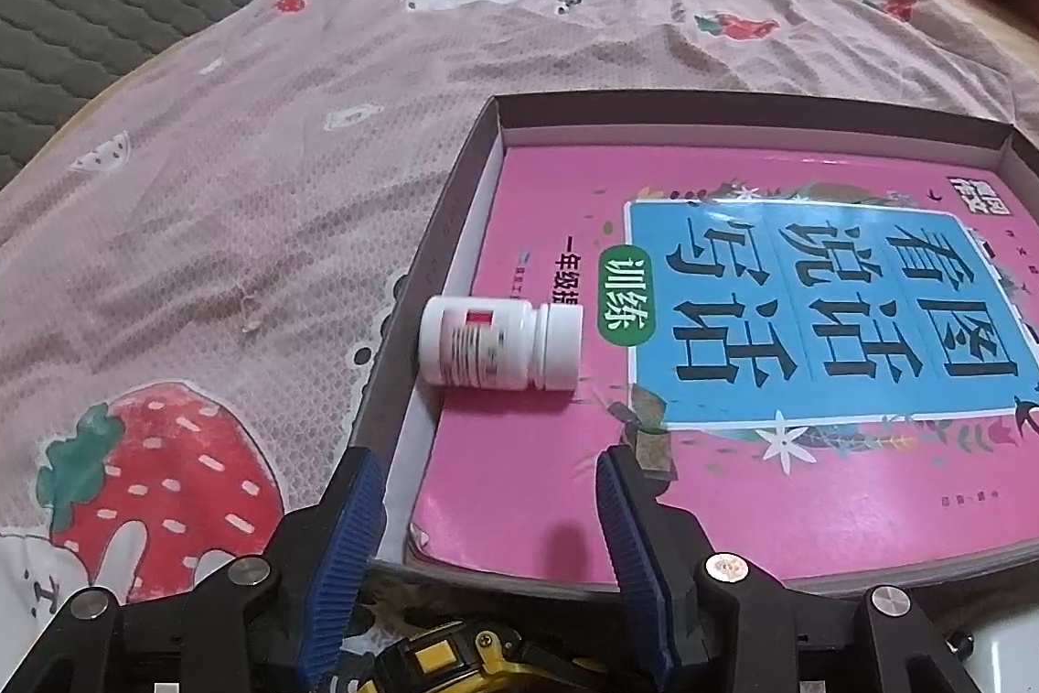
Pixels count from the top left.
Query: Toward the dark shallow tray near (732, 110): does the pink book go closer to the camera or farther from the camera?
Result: farther
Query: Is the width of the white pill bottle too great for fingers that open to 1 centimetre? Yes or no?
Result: yes
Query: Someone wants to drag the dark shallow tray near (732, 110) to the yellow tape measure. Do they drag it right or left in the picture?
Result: left
